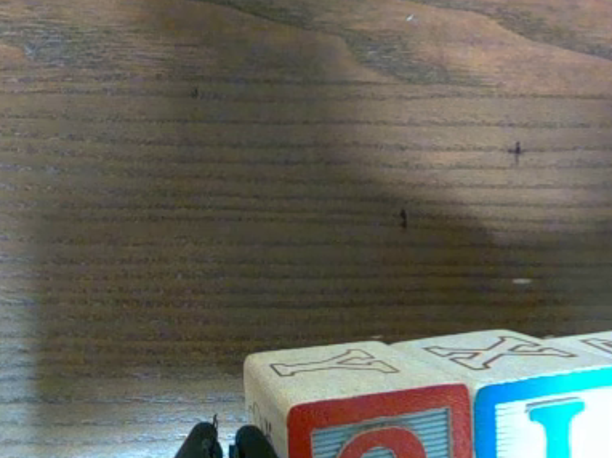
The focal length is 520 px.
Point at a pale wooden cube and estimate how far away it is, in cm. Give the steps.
Location: (362, 417)
Endpoints: (277, 453), (469, 445)
Size in the image = sqrt((469 - 277)^2 + (453 - 445)^2) = 192 px
Actual size: about 3.0 cm
Depth = focal length * actual size / size in the image = 520 * 3.0 / 192 = 8.1 cm
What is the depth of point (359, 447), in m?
0.076
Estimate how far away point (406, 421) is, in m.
0.078
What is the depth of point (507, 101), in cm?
14.0
